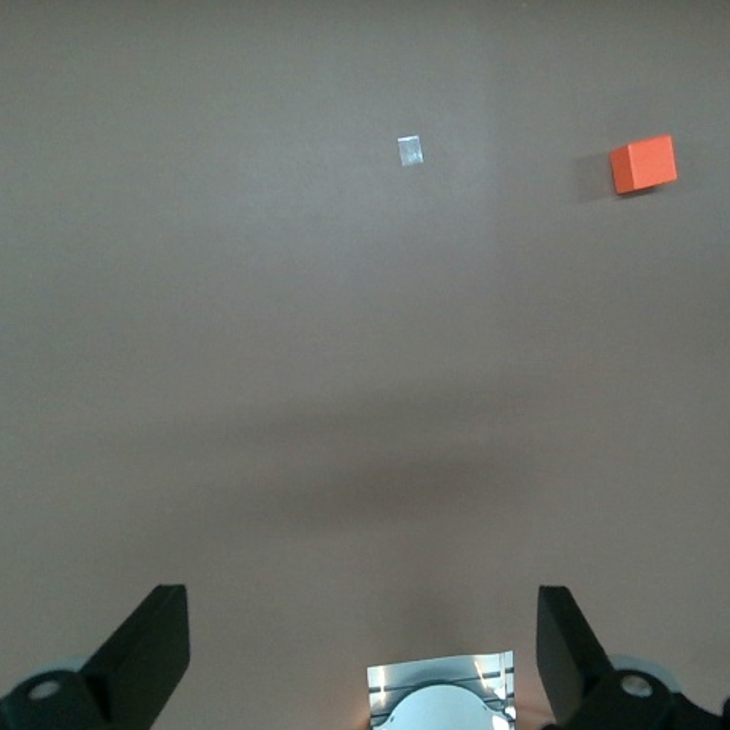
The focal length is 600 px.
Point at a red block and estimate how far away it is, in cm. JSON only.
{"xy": [645, 164], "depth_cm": 63.3}
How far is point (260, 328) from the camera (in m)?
0.681
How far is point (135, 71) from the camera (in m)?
0.619
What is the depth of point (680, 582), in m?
0.790
